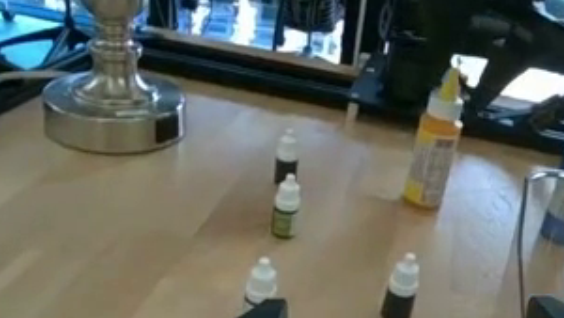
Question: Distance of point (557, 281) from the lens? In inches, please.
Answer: Point (557, 281) sits about 17.3 in away.

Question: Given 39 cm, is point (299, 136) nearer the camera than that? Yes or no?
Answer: no

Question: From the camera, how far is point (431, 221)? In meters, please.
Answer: Around 0.504 m.

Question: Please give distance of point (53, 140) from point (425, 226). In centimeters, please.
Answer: Looks like 33.7 cm.

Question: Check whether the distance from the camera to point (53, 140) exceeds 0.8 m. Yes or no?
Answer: no

